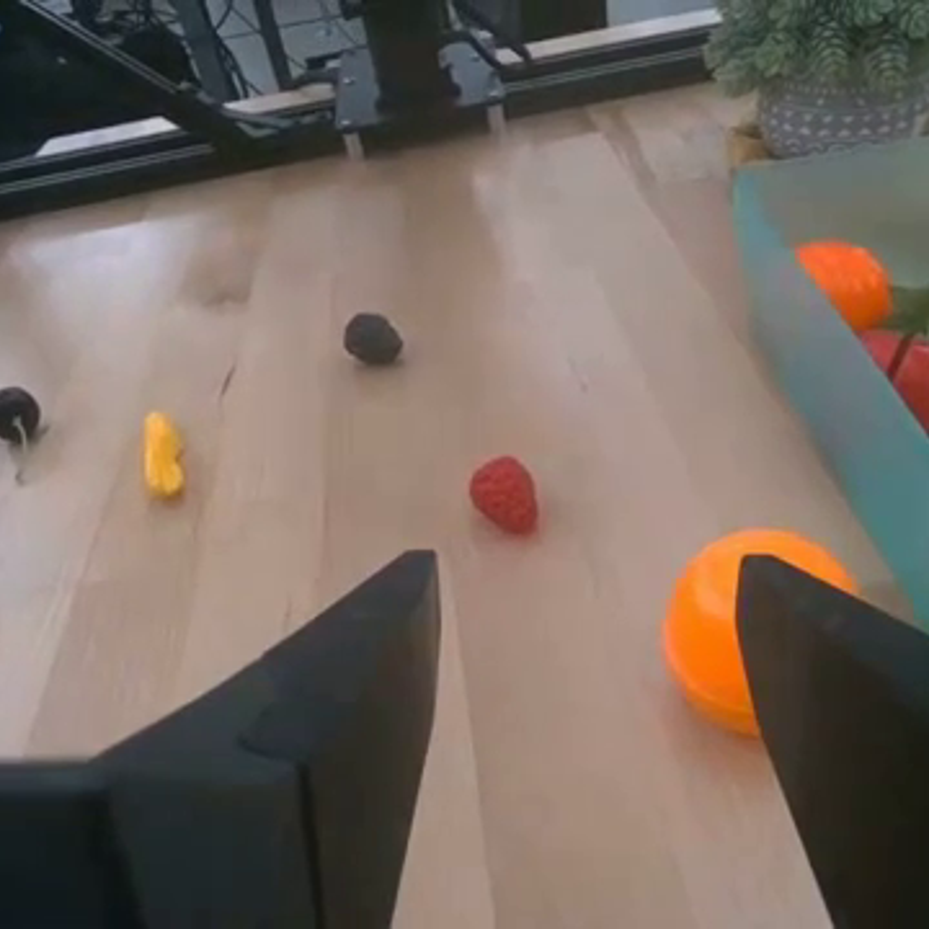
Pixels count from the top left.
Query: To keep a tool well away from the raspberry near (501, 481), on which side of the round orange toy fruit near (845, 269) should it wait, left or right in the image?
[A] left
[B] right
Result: B
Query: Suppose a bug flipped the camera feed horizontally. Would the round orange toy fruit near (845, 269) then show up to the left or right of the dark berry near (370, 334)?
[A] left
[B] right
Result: A
